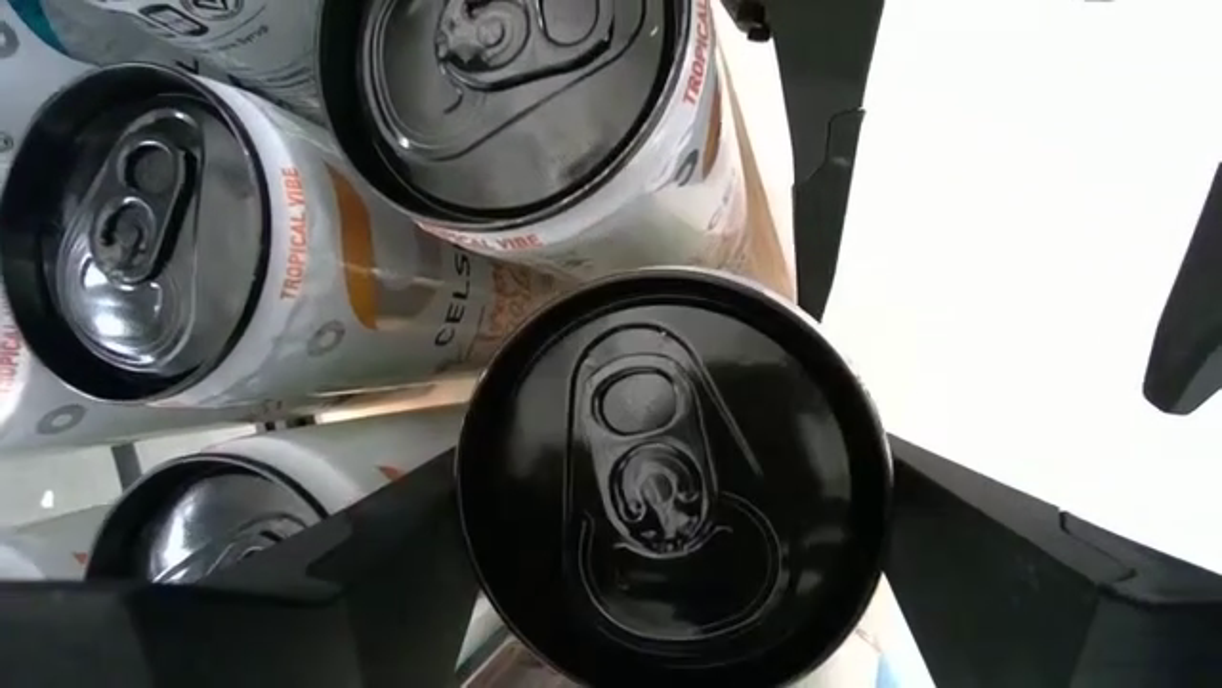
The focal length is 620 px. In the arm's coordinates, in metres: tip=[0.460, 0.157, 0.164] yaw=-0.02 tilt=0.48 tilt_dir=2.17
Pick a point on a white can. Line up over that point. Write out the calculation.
White can: at (673, 476)
Spot straight below the gripper: (673, 457)
Error right in the picture ~ 0.005 m
Error up in the picture ~ 0.000 m
Picture right, in the arm's axes = (cos(yaw), sin(yaw)) = (cos(-0.02), sin(-0.02)) = (1.000, -0.020)
Picture up, in the arm's axes = (-sin(yaw), cos(yaw)) = (0.020, 1.000)
Move = error right * picture right + error up * picture up = 0.005 * (1.000, -0.020) + 0.000 * (0.020, 1.000) = (0.005, 0.000) m
Goal = tip + move = (0.460, 0.157) + (0.005, 0.000) = (0.465, 0.157) m
Distance to move = sqrt(0.005**2 + 0.000**2) = 0.005 m
Lined up before moving (within 0.02 m)? 0.005 < 0.02, so yes
